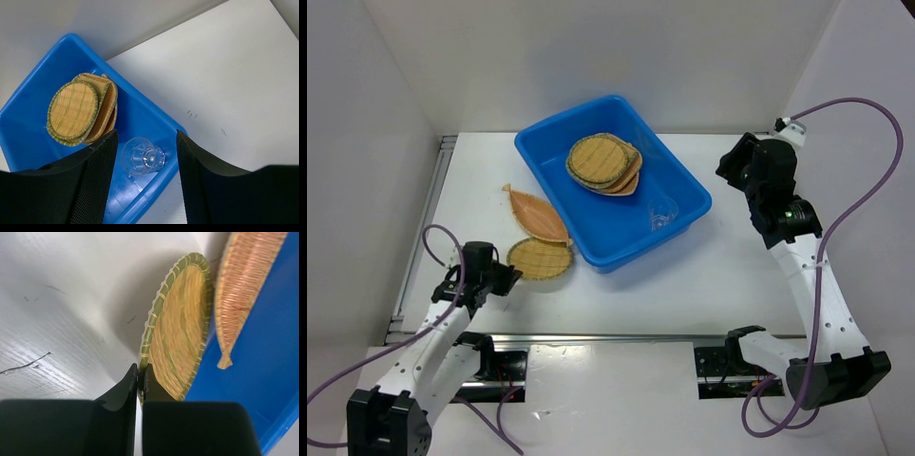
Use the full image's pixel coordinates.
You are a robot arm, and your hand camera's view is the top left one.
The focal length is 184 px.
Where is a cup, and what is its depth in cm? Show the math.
Location: (141, 156)
Edges: (137, 137), (147, 173)
Apparent size = sqrt((147 - 137)**2 + (173 - 137)**2) = 37 px
Real size ~ 8.2 cm
Depth = focal length * real size / apparent size = 184 * 8.2 / 37 = 40.8 cm
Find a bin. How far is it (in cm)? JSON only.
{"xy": [28, 140], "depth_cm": 56.8}
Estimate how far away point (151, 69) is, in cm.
56.3
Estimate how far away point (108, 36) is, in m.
0.58
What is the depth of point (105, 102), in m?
0.52
